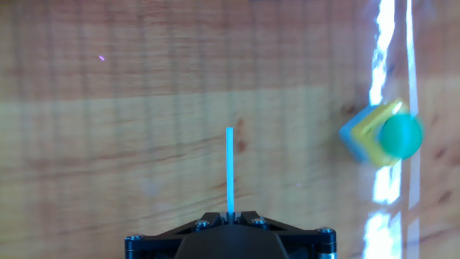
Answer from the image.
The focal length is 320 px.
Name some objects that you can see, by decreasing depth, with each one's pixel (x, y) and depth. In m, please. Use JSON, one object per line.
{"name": "blue block", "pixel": [358, 152], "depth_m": 0.501}
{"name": "yellow block", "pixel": [365, 133], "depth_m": 0.454}
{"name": "green cylinder", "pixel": [401, 136], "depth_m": 0.436}

